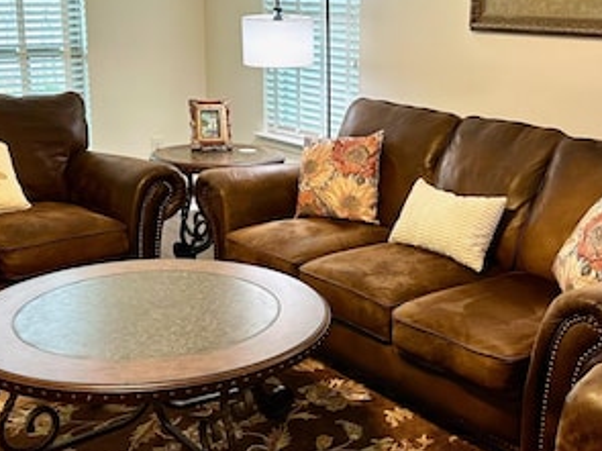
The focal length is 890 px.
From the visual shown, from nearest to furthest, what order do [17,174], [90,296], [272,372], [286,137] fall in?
[272,372], [90,296], [17,174], [286,137]

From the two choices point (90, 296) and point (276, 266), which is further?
point (276, 266)

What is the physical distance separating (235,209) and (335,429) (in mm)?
1220

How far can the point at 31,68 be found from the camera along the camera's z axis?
5425 millimetres

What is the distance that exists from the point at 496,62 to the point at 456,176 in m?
0.66

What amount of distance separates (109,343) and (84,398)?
0.28 m

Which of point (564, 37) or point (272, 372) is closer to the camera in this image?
point (272, 372)

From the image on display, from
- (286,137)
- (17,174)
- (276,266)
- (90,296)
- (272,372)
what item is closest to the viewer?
(272,372)

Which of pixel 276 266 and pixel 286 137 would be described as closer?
pixel 276 266

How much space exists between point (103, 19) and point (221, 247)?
7.62ft

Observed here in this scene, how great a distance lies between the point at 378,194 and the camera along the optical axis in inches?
152

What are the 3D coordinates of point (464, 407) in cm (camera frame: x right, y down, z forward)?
(53, 59, 285)

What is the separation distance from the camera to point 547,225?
317 centimetres

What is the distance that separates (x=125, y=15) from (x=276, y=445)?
3.53 metres

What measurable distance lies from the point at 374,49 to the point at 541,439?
251 cm

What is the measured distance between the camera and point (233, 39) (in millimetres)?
5691

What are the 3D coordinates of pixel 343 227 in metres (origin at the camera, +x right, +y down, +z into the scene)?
(0.19, 0.01, 3.79)

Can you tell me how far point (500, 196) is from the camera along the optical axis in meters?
3.38

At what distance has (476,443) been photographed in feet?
9.67

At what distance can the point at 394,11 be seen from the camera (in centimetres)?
438

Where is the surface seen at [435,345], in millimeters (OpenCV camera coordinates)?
(433, 385, 2826)

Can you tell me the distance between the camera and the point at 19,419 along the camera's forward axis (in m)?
3.14

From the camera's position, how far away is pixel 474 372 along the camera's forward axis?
2.70 m
